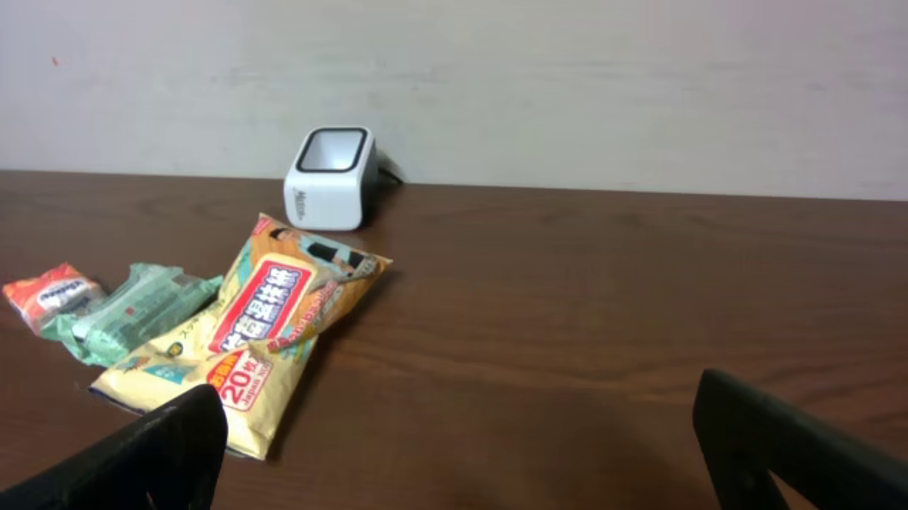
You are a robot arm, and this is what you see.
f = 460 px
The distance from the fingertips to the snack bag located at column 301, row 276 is 0.275 m.
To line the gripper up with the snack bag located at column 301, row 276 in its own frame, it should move 0.113 m left and 0.089 m down.
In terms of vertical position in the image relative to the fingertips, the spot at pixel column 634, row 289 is further up.
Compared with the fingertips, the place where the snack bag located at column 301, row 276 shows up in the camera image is higher.
